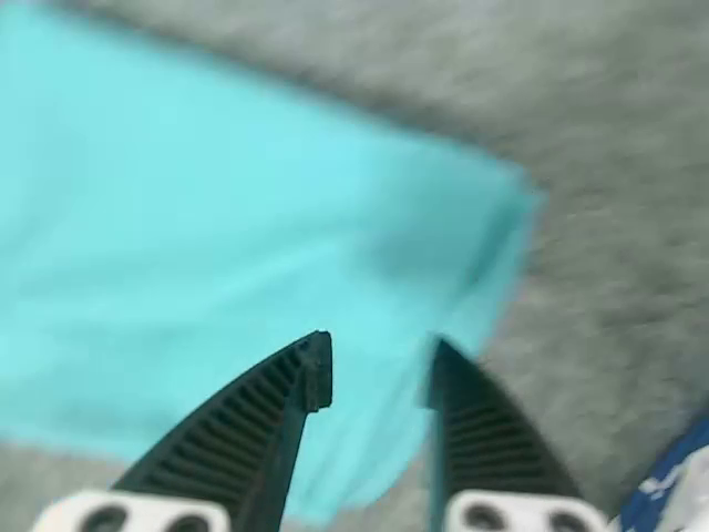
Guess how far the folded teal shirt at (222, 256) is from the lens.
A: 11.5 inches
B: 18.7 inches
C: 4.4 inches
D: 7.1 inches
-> D
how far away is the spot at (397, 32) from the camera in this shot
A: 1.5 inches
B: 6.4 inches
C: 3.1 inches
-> B
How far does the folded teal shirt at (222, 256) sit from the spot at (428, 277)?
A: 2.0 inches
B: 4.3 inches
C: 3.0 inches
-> C
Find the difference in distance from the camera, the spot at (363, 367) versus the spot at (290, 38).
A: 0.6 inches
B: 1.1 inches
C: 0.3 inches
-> B
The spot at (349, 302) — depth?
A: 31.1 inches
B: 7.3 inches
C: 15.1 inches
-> B
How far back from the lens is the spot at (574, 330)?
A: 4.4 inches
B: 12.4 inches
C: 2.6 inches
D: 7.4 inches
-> D
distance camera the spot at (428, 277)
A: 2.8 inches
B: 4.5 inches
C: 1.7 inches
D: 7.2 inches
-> D
